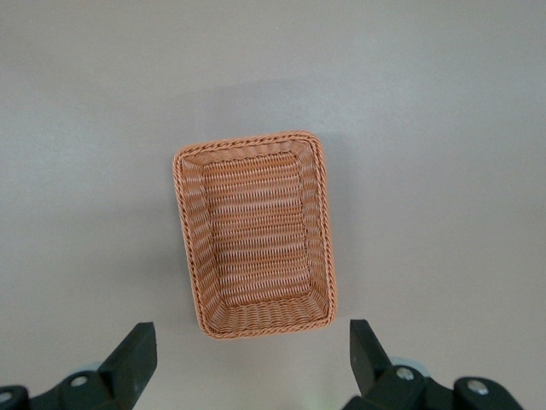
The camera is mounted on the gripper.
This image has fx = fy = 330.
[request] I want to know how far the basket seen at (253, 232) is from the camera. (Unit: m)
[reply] Around 0.60 m
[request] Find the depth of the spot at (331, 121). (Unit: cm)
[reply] Around 58 cm
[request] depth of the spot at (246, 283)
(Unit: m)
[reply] Around 0.62 m
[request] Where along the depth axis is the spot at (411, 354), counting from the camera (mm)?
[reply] Around 641 mm
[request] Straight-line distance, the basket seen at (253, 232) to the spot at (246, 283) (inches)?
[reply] Around 4 in
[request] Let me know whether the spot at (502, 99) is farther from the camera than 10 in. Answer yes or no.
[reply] Yes
